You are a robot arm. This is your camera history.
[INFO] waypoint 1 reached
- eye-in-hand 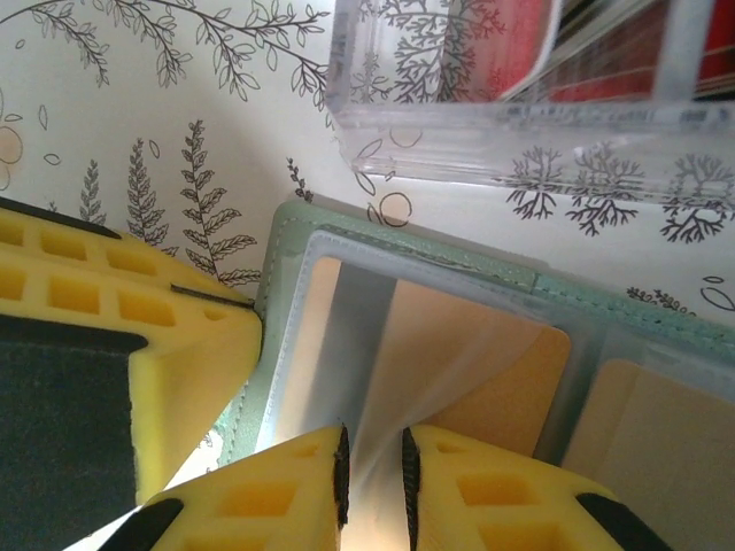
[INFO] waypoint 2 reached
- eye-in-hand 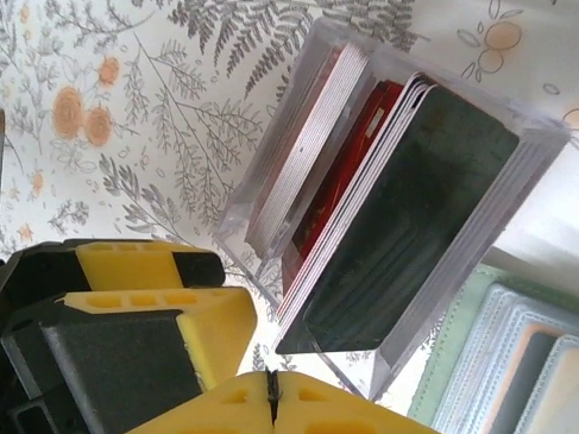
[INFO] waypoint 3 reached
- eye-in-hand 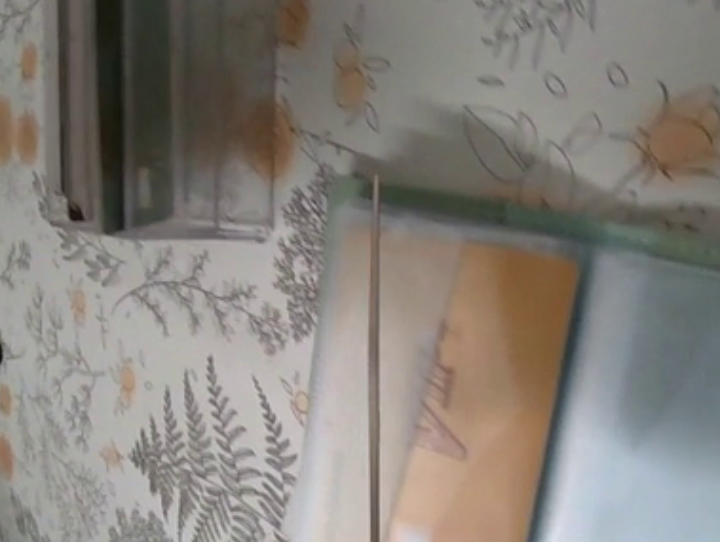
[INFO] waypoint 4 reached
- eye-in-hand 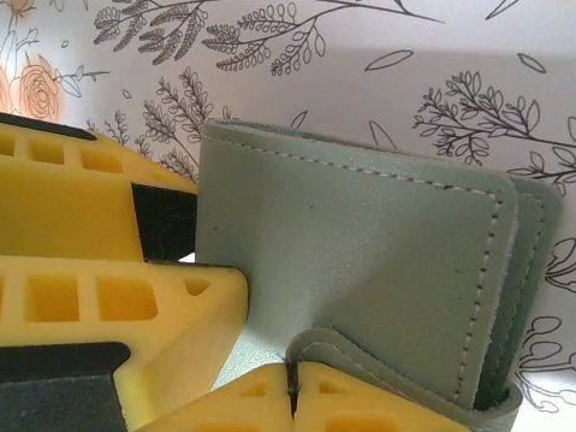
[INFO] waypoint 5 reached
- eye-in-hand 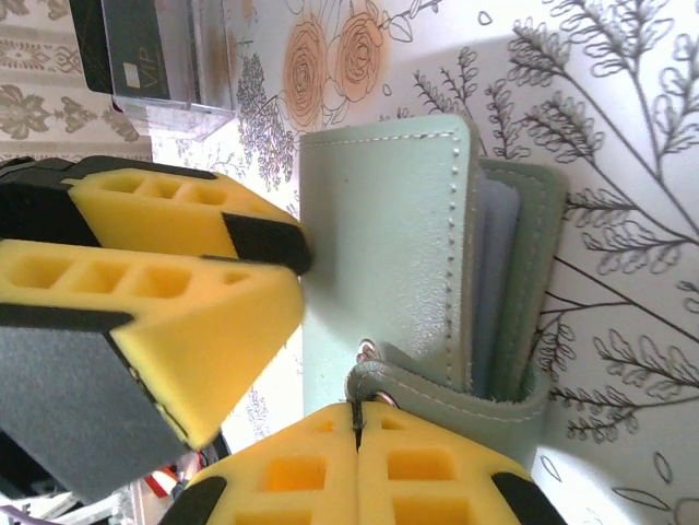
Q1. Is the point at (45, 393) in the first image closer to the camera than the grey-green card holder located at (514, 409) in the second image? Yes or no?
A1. yes

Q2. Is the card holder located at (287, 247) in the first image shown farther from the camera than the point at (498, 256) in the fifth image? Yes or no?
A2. yes

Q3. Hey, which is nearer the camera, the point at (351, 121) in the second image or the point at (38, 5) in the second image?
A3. the point at (351, 121) in the second image

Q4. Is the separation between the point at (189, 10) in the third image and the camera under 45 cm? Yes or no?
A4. yes

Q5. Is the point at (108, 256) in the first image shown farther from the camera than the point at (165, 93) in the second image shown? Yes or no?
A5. no

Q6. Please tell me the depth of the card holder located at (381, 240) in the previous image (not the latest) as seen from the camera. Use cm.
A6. around 8.2 cm

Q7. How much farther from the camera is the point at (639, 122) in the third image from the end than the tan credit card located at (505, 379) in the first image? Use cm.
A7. 7.7 cm

